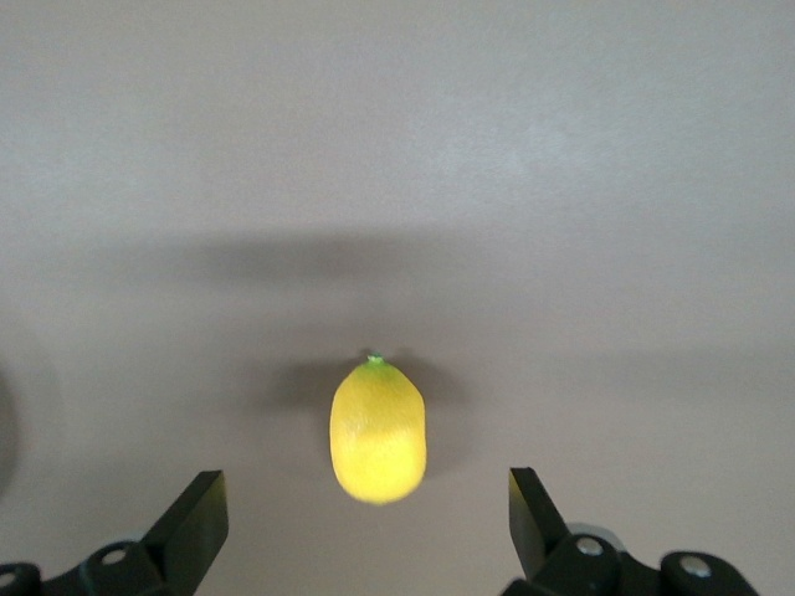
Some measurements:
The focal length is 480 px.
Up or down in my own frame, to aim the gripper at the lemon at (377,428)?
down
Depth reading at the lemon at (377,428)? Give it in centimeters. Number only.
26.7
